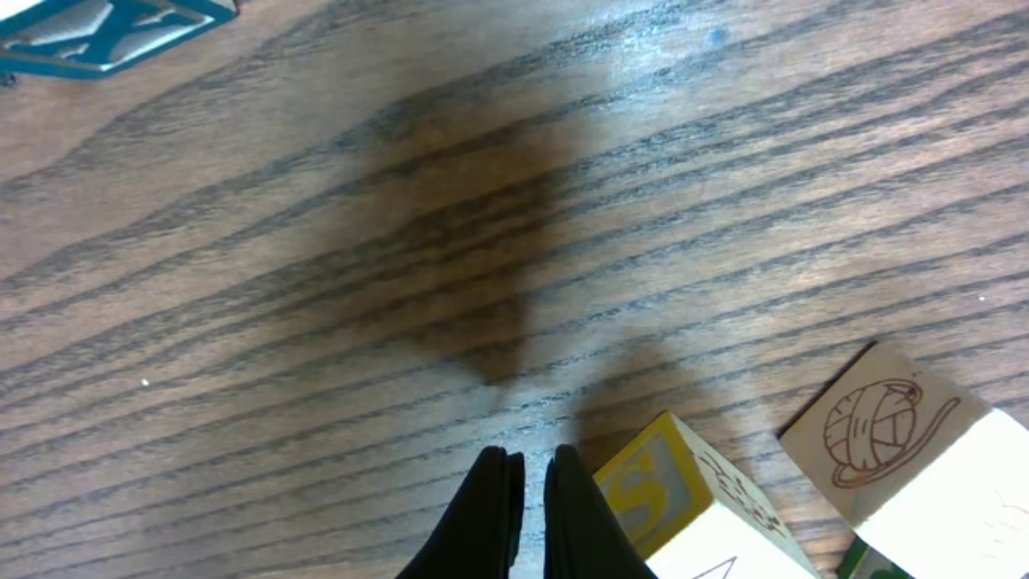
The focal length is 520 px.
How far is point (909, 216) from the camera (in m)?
0.102
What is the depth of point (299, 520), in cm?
12.2
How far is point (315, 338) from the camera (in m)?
0.109
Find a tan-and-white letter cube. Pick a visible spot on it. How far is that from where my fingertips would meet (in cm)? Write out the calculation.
Where the fingertips would meet: at (511, 475), depth ≈ 9.5 cm
Tan-and-white letter cube: at (912, 455), depth ≈ 8.7 cm
Ahead = object depth - fingertip depth = 8.7 - 9.5 = -0.8 cm
Right of the fingertips ≈ 6.8 cm
Down from the fingertips ≈ -0.6 cm
Total distance = √(ahead² + right² + down²) = √((-0.8)² + 6.8² + (-0.6)²) = 6.9 cm
